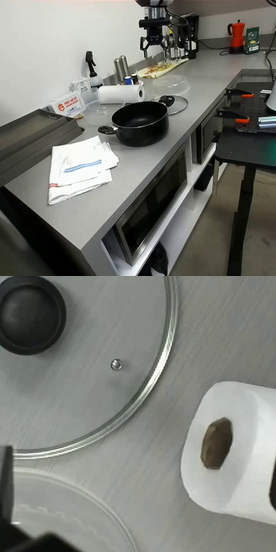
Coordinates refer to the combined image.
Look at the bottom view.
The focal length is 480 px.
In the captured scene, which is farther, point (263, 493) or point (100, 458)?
point (100, 458)

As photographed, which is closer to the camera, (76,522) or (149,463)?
(76,522)

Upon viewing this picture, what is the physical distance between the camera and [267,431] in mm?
352

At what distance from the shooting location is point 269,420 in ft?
1.16

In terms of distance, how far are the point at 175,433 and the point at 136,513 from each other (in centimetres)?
8.6

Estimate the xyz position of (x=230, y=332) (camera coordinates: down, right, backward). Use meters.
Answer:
(-0.071, 0.077, -0.431)

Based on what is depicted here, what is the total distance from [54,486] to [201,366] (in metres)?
0.17

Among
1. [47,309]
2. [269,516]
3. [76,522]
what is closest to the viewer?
[47,309]

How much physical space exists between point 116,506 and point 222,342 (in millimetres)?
177

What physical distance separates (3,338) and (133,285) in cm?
12.3

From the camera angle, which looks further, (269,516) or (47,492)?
(47,492)

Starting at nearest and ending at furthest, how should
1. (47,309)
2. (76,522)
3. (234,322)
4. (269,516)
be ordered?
1. (47,309)
2. (269,516)
3. (76,522)
4. (234,322)

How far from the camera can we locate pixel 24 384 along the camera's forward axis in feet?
1.30

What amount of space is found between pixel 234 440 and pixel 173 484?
10.5 cm

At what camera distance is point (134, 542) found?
0.47 m

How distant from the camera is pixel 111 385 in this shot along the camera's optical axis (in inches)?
16.39

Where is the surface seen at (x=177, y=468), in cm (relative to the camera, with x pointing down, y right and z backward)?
(5.0, 3.5, -45.5)

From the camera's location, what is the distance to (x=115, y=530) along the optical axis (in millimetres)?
447

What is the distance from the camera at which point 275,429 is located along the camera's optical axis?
1.159ft

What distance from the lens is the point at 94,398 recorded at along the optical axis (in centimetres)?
41.6

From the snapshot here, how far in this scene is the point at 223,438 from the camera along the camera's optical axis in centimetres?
39.8

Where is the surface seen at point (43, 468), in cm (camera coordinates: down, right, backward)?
(5.0, -8.5, -42.1)

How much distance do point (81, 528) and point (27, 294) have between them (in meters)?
0.20
